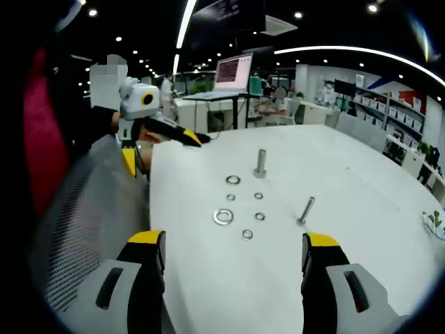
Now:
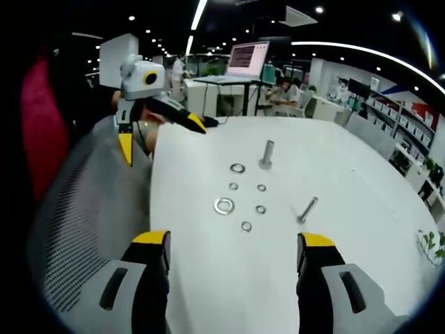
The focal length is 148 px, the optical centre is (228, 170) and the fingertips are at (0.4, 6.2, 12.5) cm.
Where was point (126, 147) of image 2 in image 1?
[130, 160]
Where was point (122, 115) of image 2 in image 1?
[123, 133]
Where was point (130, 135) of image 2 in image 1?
[133, 150]
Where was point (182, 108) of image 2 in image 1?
[177, 125]
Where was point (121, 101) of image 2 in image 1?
[121, 121]
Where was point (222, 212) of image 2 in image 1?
[221, 222]
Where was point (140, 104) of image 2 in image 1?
[138, 123]
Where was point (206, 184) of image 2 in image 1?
[203, 196]
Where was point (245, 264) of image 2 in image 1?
[247, 270]
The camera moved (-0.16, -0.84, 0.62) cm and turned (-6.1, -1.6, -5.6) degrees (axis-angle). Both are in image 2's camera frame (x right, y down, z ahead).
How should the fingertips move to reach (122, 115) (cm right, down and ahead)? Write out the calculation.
Match in image 1: (123, 133)
Lens distortion: too large to triangulate
Depth by eye ≈ 18.5 cm
Right of the camera ≈ -17.5 cm
Down from the camera ≈ -9.1 cm
From the fingertips = (right, down, depth) - fingertips = (-17.5, -9.1, 18.5) - (0.4, 6.2, 12.5) = (-17.9, -15.3, 6.0) cm
Between the fingers? no
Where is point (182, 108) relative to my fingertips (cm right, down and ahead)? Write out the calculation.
Match in image 1: (177, 125)
Lens distortion: small
With the camera's turn undone = (177, 125) rotated by (6.1, 1.6, 5.6) degrees = (185, 103)
Parallax in y = 103 - 108 = -5 px, too small to triangulate
Depth by eye ≈ 26.0 cm
Right of the camera ≈ -8.9 cm
Down from the camera ≈ -12.1 cm
From the fingertips = (right, down, depth) - fingertips = (-8.9, -12.1, 26.0) - (0.4, 6.2, 12.5) = (-9.3, -18.3, 13.5) cm
Between the fingers? no
